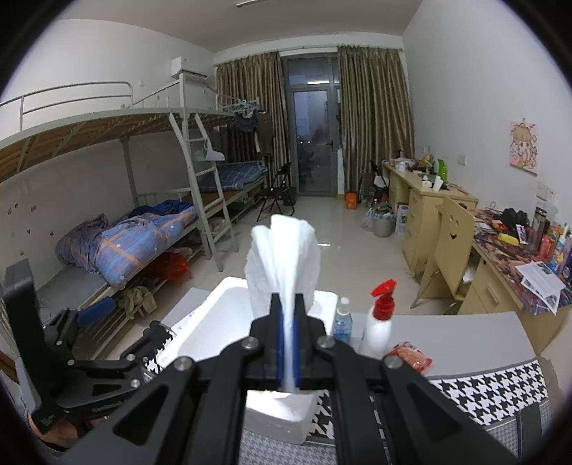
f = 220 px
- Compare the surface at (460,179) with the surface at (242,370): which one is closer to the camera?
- the surface at (242,370)
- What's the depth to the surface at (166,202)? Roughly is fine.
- 1.8 meters
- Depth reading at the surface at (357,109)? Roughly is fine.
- 2.9 meters
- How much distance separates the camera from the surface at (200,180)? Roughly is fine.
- 3.1 meters
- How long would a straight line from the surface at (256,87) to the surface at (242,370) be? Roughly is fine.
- 4.1 meters
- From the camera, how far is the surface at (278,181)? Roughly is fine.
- 3.2 meters
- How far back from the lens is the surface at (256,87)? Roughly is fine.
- 3.0 meters
